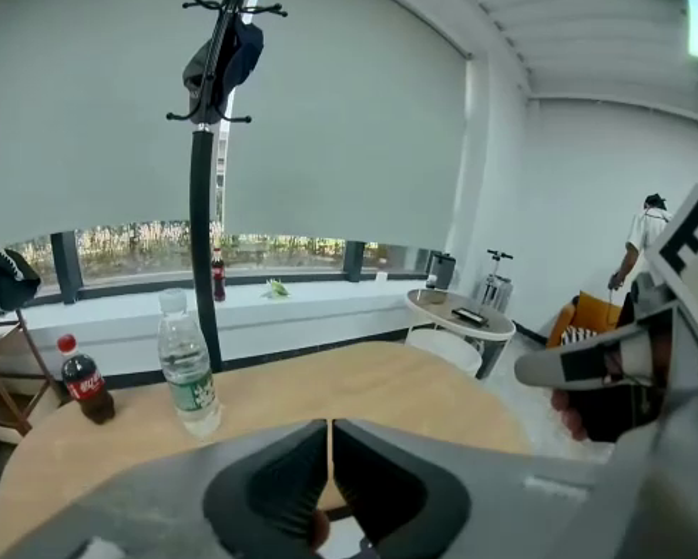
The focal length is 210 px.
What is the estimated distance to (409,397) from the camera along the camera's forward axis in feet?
1.30

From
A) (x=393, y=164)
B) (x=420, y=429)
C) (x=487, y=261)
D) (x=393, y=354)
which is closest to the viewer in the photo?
(x=420, y=429)

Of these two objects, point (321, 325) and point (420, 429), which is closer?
point (420, 429)

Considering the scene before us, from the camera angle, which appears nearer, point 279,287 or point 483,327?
point 483,327

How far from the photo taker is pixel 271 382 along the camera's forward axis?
372 millimetres

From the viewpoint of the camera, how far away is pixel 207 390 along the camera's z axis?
22.0cm

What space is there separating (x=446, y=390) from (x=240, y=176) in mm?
1103

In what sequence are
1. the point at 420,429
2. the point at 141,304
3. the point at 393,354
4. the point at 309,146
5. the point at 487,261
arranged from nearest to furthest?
the point at 420,429 < the point at 393,354 < the point at 141,304 < the point at 309,146 < the point at 487,261

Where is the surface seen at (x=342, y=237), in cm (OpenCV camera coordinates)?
(-3.5, -24.6, 125.2)

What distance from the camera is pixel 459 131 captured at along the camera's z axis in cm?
154.0

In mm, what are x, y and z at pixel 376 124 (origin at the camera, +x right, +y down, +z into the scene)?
(178, -912, 1157)

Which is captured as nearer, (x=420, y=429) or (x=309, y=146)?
(x=420, y=429)

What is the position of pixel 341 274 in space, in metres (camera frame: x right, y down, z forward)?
(-0.051, -0.034, 1.433)

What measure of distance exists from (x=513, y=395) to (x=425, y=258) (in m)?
1.32

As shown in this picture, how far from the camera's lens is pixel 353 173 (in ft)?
3.85

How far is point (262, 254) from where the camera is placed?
118.0 cm

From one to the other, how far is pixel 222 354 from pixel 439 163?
187.6 centimetres

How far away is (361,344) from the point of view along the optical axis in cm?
57.2

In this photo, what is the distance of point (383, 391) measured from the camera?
1.320 ft

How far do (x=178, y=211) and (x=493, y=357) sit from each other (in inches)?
72.13

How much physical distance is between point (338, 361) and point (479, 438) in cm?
33.7

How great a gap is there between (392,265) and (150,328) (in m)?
1.67

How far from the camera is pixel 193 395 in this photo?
20.1 centimetres
